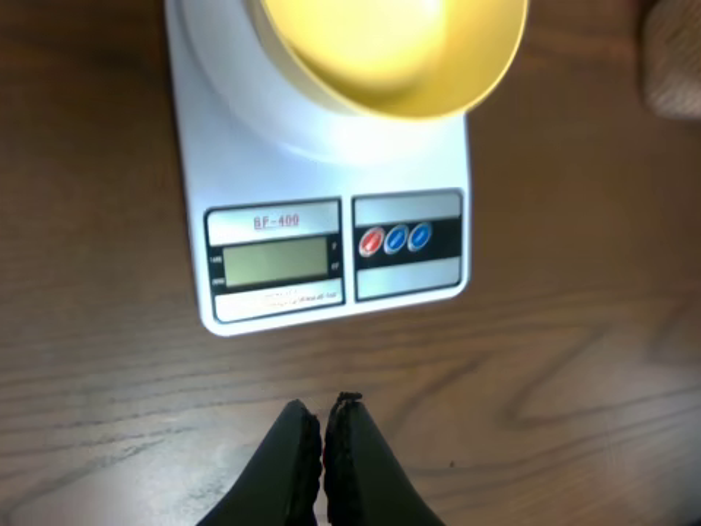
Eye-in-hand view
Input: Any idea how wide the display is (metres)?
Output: The display: about 0.02 m.
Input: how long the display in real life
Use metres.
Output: I make the display about 0.05 m.
